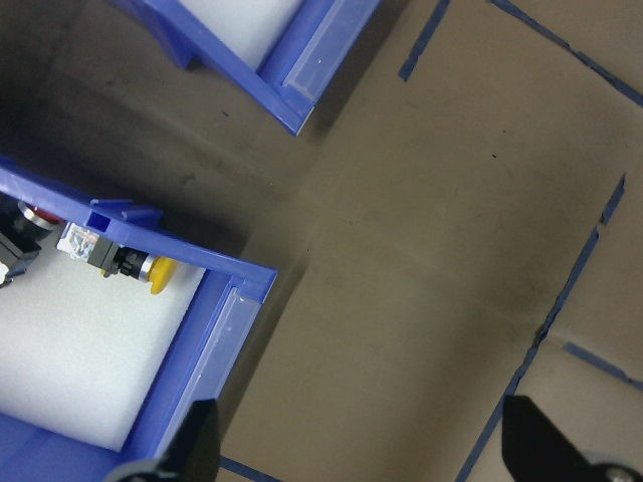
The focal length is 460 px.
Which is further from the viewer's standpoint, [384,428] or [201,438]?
[384,428]

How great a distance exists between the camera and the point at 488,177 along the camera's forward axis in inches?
16.58

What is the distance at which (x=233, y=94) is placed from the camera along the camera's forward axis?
385 millimetres

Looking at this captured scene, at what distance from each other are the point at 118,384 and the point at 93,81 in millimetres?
247

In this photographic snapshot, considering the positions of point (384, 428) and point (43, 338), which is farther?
point (384, 428)

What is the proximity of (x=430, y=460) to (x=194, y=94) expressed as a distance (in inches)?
15.44

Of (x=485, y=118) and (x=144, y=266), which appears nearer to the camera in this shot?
(x=144, y=266)

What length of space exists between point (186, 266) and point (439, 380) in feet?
0.82

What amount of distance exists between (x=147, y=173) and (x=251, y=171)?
8.5 centimetres

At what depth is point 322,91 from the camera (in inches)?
13.38

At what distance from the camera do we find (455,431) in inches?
17.31

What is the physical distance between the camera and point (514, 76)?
416mm

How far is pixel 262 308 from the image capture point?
1.331ft

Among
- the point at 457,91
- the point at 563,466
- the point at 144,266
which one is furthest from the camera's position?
the point at 457,91

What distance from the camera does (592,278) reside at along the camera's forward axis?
1.456 feet

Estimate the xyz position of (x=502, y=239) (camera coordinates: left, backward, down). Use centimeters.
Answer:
(-16.3, -42.8, -0.1)

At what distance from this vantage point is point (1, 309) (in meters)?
0.36

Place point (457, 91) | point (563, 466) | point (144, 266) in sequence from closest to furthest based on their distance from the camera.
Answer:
point (563, 466) < point (144, 266) < point (457, 91)

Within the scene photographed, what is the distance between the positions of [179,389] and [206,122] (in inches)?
8.32

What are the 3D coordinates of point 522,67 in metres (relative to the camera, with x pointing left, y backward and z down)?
(-0.177, -0.416, -0.155)

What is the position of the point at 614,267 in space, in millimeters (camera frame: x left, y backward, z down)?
(-278, -446, 26)

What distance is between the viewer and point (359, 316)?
417mm

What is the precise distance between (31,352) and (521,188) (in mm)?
439
